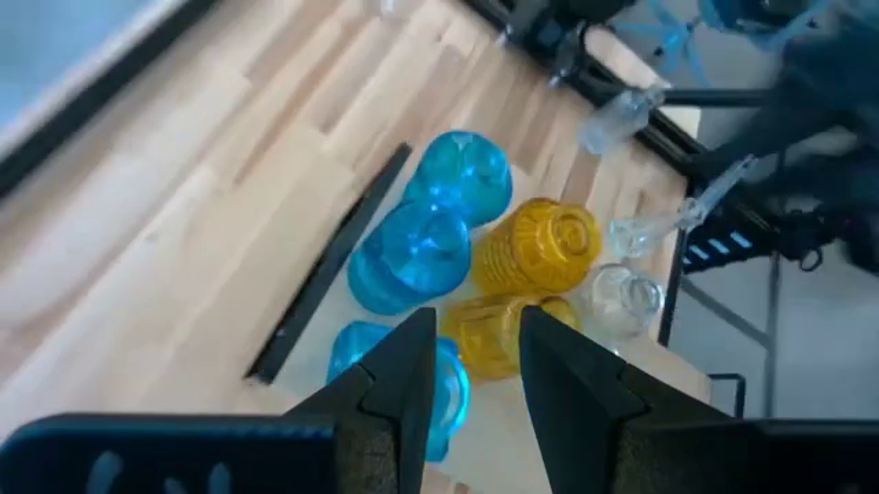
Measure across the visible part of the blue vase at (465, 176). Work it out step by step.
Physical size: about 6.8 cm
Endpoints: (422, 157), (511, 197)
Apparent size = sqrt((511 - 422)^2 + (197 - 157)^2) = 98 px
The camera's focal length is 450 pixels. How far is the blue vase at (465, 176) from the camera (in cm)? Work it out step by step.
Distance from the camera = focal length * physical size / apparent size = 450 * 6.8 / 98 = 31.2 cm
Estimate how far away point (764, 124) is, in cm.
66.9
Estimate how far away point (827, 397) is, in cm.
218.4
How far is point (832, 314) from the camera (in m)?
2.415
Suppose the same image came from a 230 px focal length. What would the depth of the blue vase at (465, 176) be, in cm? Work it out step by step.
Distance from the camera = focal length * physical size / apparent size = 230 * 6.8 / 98 = 16.0 cm
